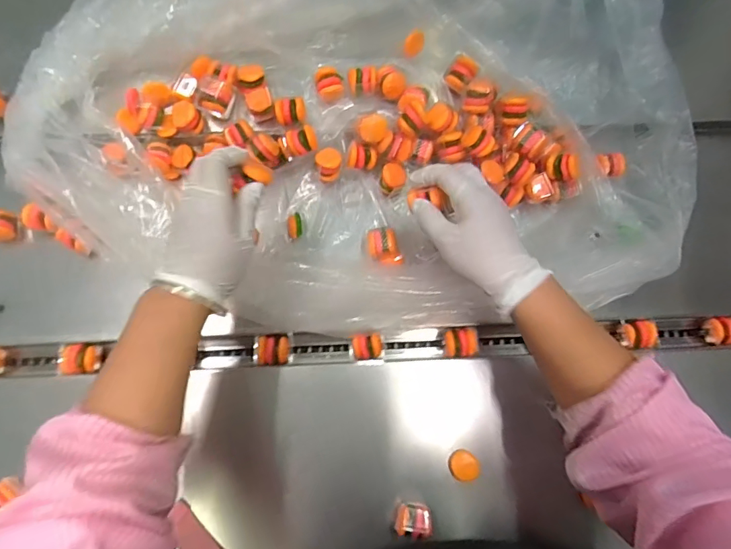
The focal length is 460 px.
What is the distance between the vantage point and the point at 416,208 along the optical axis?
43.3 cm

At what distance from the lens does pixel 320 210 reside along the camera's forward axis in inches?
20.79

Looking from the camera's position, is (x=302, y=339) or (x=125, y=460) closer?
(x=125, y=460)

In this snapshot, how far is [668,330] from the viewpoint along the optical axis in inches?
22.49

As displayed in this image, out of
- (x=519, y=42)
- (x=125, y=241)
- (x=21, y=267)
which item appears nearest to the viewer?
(x=125, y=241)

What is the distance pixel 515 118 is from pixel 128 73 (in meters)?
0.430

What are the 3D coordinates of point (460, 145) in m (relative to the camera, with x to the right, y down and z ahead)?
(0.104, -0.141, 0.502)

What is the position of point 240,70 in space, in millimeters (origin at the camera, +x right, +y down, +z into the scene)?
(-140, -228, 508)

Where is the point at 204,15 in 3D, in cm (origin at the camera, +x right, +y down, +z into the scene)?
(-16.1, -25.9, 45.3)

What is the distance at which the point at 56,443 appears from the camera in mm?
291

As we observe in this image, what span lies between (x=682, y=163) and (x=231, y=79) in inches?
19.63

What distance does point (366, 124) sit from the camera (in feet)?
1.635

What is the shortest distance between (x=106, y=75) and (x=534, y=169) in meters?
0.467

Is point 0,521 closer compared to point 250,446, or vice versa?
point 0,521

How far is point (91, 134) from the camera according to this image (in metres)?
0.499

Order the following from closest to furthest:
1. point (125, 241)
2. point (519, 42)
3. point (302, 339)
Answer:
point (125, 241)
point (302, 339)
point (519, 42)

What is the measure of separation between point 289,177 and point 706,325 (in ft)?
1.674

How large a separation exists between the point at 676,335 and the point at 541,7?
0.429 m

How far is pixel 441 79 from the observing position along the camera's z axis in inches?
20.77

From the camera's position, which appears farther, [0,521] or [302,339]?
[302,339]

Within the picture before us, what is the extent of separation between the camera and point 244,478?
0.561 meters

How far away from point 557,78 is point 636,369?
0.383 metres

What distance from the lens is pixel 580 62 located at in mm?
558
